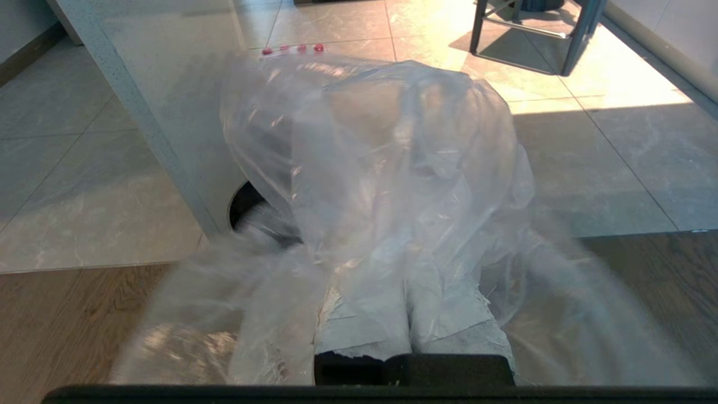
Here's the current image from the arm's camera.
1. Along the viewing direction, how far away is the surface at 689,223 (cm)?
91.7 centimetres
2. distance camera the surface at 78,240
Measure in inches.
39.3 inches
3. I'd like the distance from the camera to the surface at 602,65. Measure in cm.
146.2 centimetres
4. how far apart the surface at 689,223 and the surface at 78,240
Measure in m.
1.624 metres
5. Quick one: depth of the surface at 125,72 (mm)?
566 millimetres
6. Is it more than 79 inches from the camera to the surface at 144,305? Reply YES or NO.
NO
